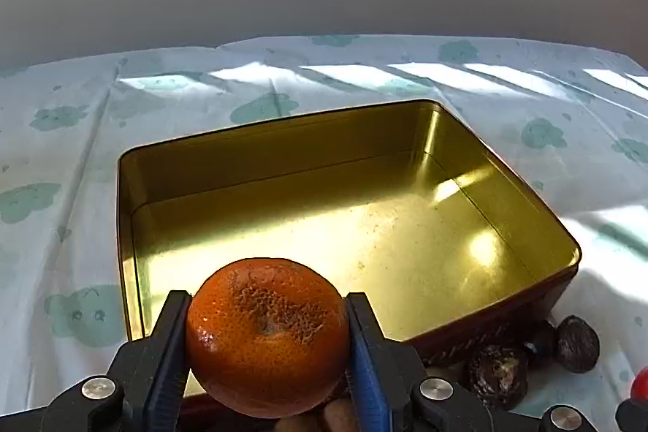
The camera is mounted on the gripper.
| the large round orange breadth | 3.7 centimeters |
| point-to-point distance the large round orange at column 267, row 337–the gold-lined rectangular tin at column 336, row 167 | 25.3 centimeters |
| proximity winner the large round orange vs the gold-lined rectangular tin | the large round orange |
